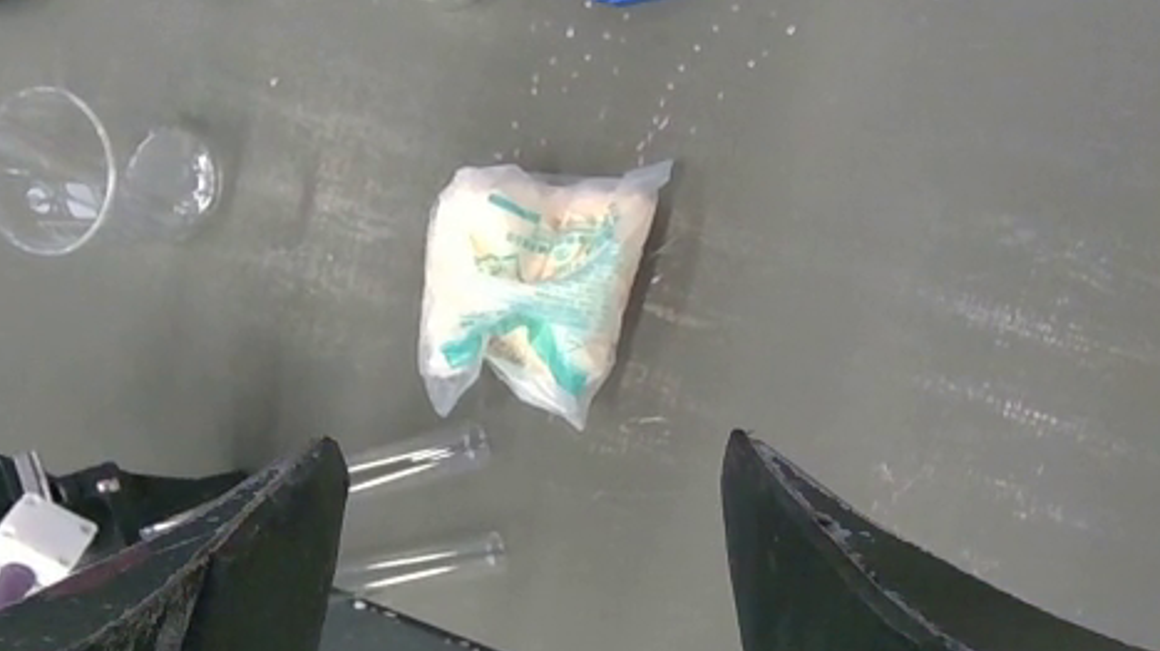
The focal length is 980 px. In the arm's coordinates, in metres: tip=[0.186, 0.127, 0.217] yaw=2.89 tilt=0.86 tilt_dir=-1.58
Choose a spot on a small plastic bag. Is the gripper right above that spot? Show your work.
Small plastic bag: pixel (532, 286)
Spot straight below the gripper: (697, 352)
Gap right in the image ~ -0.049 m
Gap up in the image ~ 0.023 m
Image right, in the arm's axes = (cos(yaw), sin(yaw)) = (cos(2.89), sin(2.89)) = (-0.969, 0.249)
Image up, in the arm's axes = (-sin(yaw), cos(yaw)) = (-0.249, -0.969)
Move = gap right * image right + gap up * image up = -0.049 * (-0.969, 0.249) + 0.023 * (-0.249, -0.969) = (0.042, -0.034) m
Goal = tip + move = (0.186, 0.127) + (0.042, -0.034) = (0.228, 0.093) m
Distance to move = sqrt(0.042**2 + (-0.034)**2) = 0.054 m
Lined up (within 0.02 m)? 0.054 >= 0.02, so no
